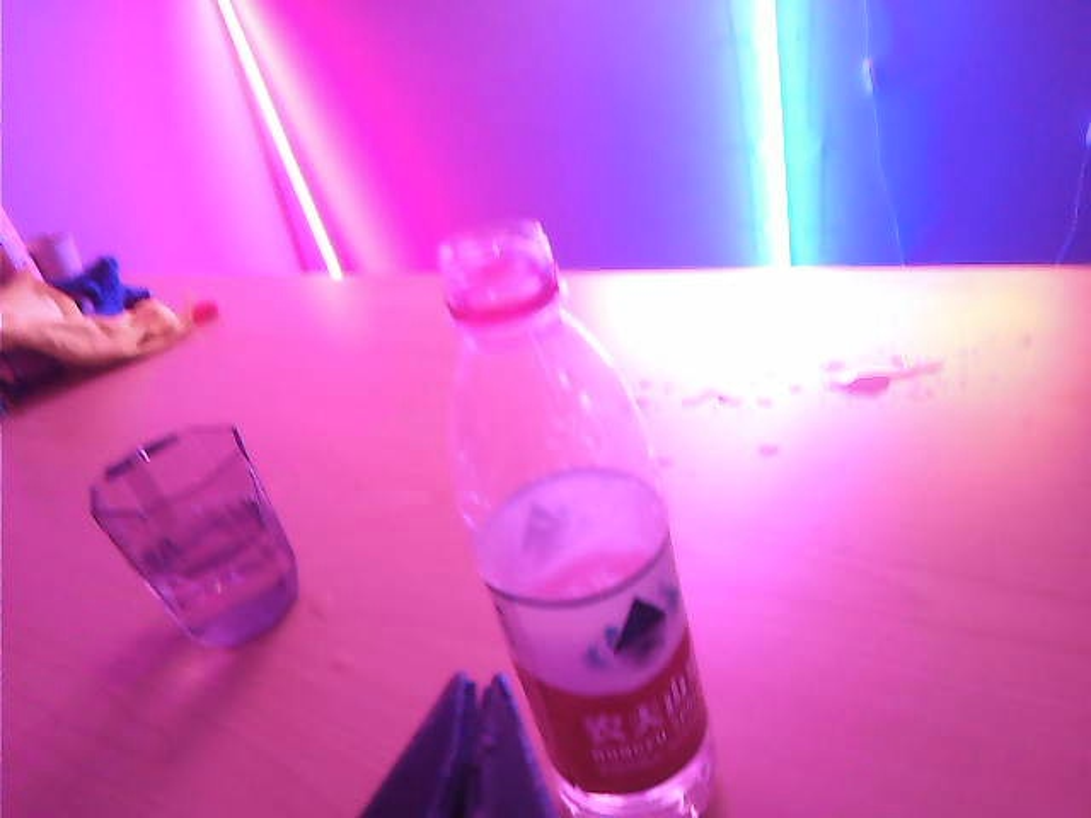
Determine the length of the mug. Round it. Write numbers in words.
Twelve centimetres
Can you tell how far the crumpled cloth is from the camera? Round it. Write numbers in words.
Ninety-three centimetres
checking depth order, the mug or the bottle nearer the camera?
The bottle
